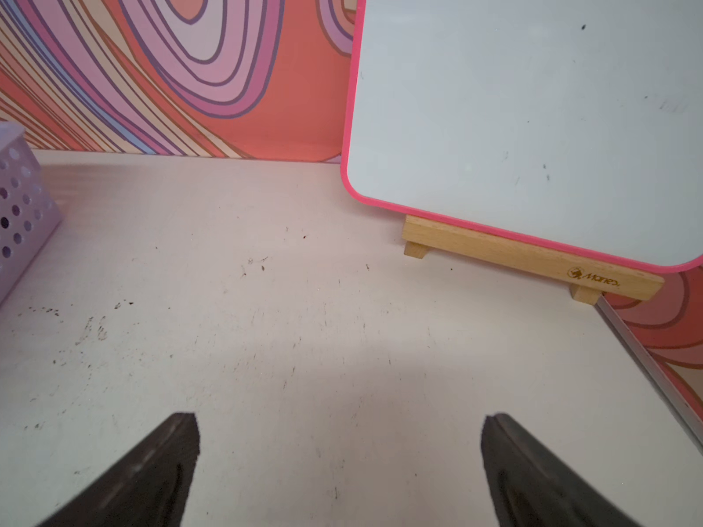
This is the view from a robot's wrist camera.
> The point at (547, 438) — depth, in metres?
0.198
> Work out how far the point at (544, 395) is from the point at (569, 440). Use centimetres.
2.8
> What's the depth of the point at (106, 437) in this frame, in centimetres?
16.9
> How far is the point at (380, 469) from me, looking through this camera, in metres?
0.176
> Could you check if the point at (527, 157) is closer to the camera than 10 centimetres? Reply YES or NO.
NO.
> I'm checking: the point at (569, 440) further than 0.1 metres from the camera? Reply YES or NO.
YES.
